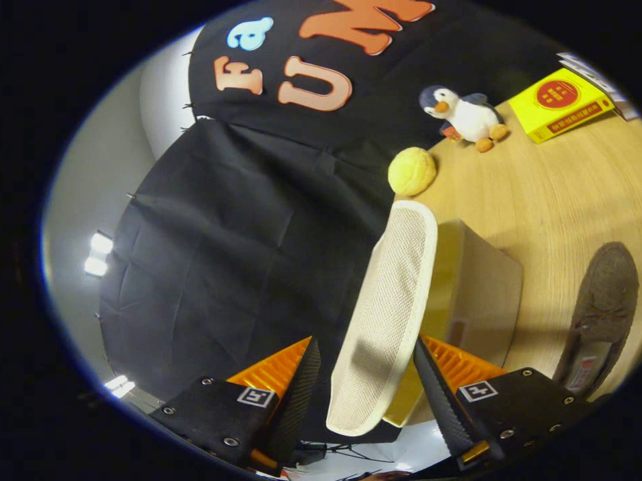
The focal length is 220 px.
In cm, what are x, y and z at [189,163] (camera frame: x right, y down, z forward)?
(-77.8, -50.3, 102.2)

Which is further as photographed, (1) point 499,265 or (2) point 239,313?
(2) point 239,313

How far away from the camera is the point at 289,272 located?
3.285 ft

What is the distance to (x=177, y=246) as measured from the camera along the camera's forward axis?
914mm

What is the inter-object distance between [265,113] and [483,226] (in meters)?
1.103

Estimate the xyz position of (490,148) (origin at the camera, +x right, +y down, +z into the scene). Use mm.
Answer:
(395, -270, 369)

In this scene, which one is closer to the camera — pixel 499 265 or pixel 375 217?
pixel 499 265

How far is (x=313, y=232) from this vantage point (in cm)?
106.8

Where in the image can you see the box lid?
(385, 314)

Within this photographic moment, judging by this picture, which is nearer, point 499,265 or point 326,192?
point 499,265

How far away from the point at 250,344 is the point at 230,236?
579mm

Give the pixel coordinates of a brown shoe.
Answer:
[599, 307]

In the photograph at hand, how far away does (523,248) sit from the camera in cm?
24.5

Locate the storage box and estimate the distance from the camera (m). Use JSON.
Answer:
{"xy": [485, 294], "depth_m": 0.174}

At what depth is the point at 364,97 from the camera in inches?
25.83

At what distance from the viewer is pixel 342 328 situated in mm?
986

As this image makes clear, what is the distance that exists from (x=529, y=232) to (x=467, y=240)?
0.214m

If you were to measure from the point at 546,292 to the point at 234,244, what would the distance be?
1.084 m

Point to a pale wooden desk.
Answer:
(569, 187)

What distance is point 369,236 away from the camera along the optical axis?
3.739 ft

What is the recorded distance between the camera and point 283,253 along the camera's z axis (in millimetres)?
1015
